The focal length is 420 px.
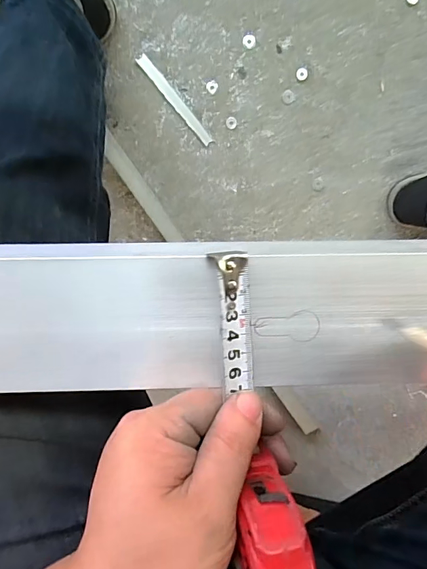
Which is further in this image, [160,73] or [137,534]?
[160,73]

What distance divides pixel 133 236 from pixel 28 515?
1.546 feet

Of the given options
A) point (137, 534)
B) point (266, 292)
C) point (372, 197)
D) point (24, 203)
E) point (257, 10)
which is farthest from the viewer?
point (372, 197)

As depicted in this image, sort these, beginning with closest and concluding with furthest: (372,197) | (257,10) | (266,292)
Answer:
(266,292) → (257,10) → (372,197)

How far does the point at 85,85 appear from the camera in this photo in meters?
0.474

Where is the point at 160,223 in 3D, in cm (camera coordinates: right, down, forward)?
(-8.0, -9.2, 64.0)

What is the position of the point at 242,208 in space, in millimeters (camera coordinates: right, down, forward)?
(46, -119, 665)

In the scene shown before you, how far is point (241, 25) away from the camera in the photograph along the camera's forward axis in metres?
0.601

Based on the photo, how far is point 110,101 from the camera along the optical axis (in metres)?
0.622

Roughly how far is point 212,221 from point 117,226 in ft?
0.498

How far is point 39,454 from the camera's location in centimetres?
26.4

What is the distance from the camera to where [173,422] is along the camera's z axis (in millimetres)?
190

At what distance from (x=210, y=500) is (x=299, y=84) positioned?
0.604 meters

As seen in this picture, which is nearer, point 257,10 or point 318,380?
point 318,380

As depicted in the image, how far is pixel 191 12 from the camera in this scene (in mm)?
599

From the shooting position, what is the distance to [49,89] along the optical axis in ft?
1.326

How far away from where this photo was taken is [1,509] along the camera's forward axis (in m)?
0.258

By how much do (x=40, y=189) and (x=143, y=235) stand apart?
1.099ft

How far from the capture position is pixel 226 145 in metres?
0.643

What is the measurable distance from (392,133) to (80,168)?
0.484m

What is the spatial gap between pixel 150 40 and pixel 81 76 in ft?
0.625

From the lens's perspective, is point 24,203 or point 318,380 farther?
point 24,203

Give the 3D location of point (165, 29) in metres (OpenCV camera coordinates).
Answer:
(-0.069, -0.368, 0.606)
